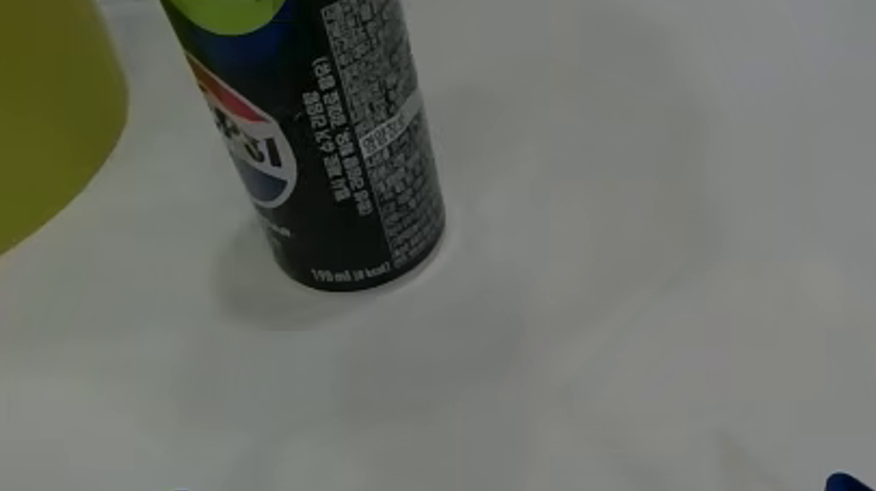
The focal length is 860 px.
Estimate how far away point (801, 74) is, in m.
0.287
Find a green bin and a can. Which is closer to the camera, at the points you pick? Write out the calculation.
Green bin: at (40, 46), depth ≈ 25.6 cm
Can: at (301, 76), depth ≈ 18.5 cm
Compare the depths: 18.5 < 25.6
Answer: can
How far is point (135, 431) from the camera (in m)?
0.215
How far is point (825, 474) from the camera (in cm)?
18.8
